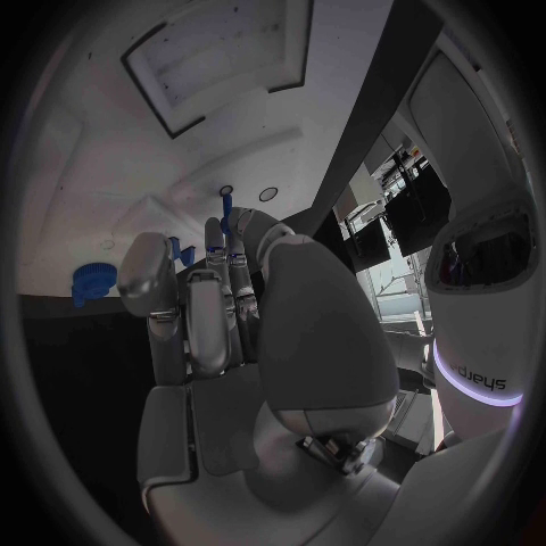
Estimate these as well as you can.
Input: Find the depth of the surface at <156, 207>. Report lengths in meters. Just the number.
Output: 0.099
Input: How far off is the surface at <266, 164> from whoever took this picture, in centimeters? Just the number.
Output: 11.7
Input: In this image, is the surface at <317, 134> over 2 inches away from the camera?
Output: yes
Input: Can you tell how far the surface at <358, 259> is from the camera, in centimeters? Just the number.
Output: 153.5
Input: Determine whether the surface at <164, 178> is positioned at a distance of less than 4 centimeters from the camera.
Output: no
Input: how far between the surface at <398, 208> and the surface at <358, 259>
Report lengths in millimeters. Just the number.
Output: 751
